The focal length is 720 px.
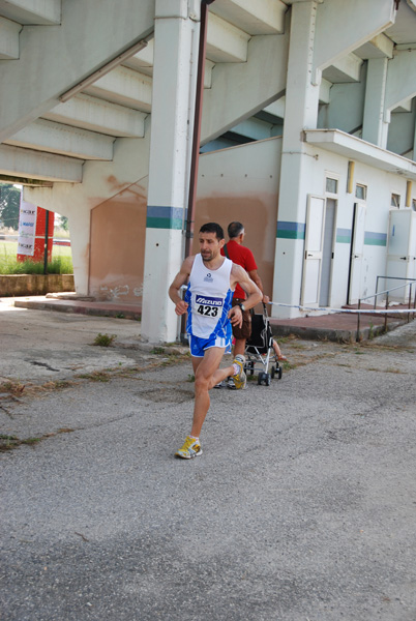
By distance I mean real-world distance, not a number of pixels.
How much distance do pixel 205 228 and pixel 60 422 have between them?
225 centimetres

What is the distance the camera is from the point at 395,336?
1392 cm

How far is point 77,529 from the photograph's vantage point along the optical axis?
4.27 m

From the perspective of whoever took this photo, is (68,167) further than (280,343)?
Yes

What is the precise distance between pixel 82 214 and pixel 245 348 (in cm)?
924

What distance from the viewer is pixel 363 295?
18672mm

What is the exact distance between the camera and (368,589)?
12.3 feet

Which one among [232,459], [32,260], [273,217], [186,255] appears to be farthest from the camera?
[32,260]

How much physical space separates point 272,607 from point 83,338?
875 centimetres

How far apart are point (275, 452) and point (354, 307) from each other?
37.9 ft

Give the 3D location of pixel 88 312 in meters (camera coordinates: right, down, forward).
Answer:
(-2.61, 0.03, 15.70)

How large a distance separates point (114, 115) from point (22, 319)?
15.6 feet

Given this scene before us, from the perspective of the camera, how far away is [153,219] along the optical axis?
10797 millimetres

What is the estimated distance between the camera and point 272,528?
4.47 m

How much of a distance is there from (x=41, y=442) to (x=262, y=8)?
1043 centimetres

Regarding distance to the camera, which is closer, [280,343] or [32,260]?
[280,343]

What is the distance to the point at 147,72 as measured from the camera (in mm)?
14570

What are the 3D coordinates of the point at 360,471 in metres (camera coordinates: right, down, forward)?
(1.21, 1.28, 5.71)

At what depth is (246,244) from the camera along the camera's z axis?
15367mm

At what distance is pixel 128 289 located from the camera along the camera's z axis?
55.5 feet

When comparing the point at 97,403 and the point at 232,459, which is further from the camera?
the point at 97,403

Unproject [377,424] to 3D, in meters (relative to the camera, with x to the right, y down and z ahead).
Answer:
(1.69, 1.14, 7.20)

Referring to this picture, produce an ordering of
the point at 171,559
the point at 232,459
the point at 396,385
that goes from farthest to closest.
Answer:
the point at 396,385 > the point at 232,459 > the point at 171,559
